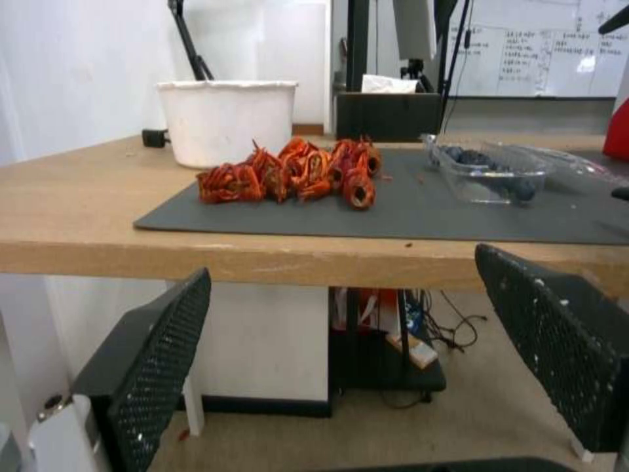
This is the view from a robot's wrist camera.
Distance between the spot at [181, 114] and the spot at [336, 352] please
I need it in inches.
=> 39in
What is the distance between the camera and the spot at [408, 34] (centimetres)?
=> 145cm
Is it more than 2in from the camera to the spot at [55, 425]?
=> Yes
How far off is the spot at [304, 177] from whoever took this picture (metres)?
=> 0.34m
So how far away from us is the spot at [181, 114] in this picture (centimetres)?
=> 45cm
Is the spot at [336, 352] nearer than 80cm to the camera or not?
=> No
